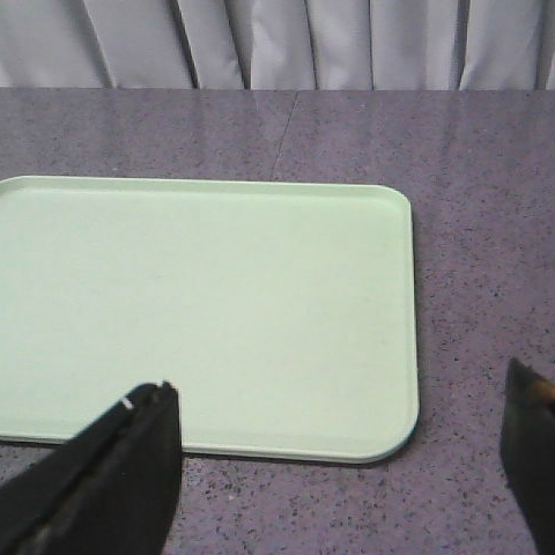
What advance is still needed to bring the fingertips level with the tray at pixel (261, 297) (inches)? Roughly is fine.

11 inches

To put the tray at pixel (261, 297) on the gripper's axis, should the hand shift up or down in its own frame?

down

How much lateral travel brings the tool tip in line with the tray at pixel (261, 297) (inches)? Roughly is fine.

2 inches to the left

